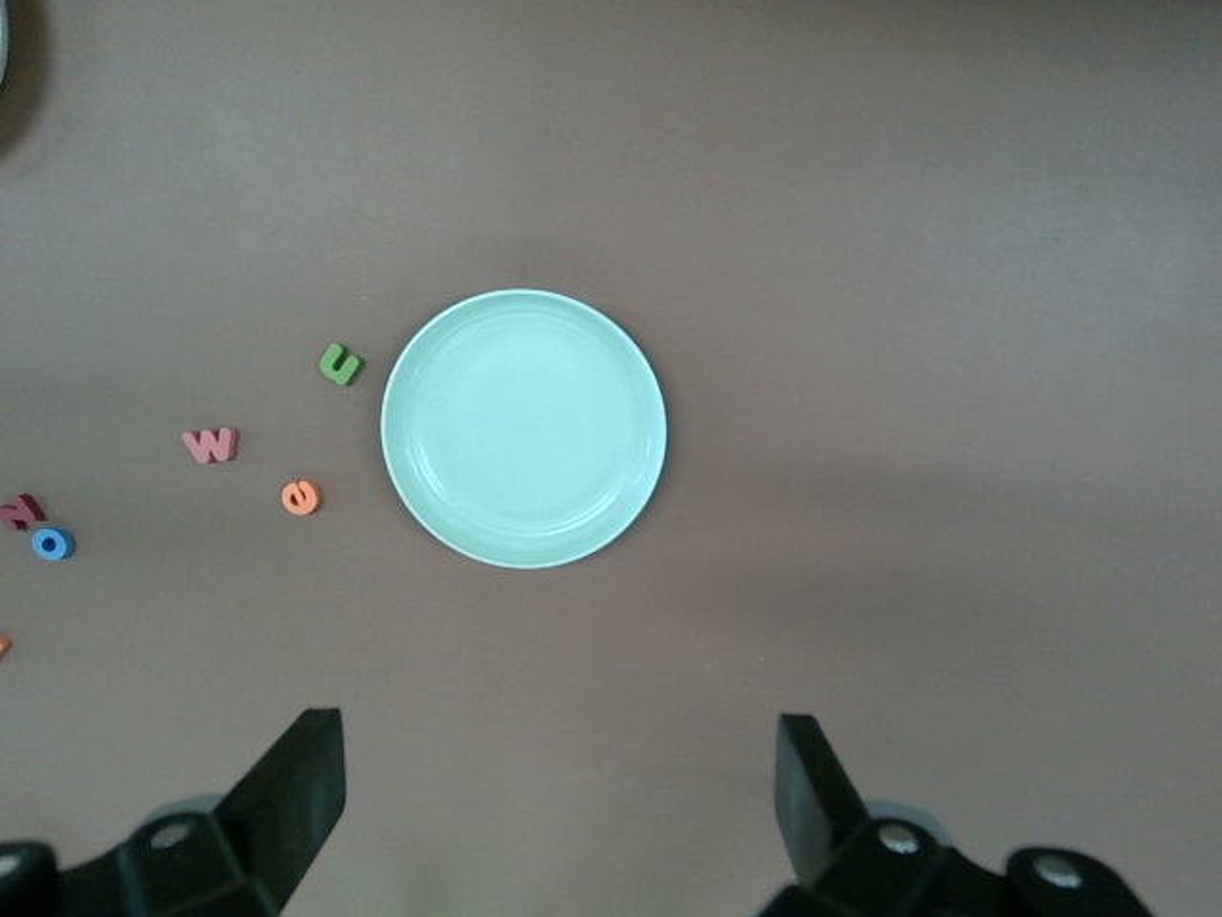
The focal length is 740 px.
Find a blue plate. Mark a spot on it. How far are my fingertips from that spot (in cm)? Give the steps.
Where the fingertips would meet: pixel (567, 730), depth: about 16.4 cm
Blue plate: pixel (524, 415), depth: about 53.5 cm
Forward = object depth - fingertip depth = 53.5 - 16.4 = 37.1 cm
Right of the fingertips: about -5.5 cm
Down from the fingertips: about -9.3 cm
Straight-line distance = sqrt(forward^2 + right^2 + down^2) = sqrt(37.1^2 + (-5.5)^2 + (-9.3)^2) = 38.6 cm
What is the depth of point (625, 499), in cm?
53.7
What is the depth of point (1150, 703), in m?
0.595
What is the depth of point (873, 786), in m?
0.610
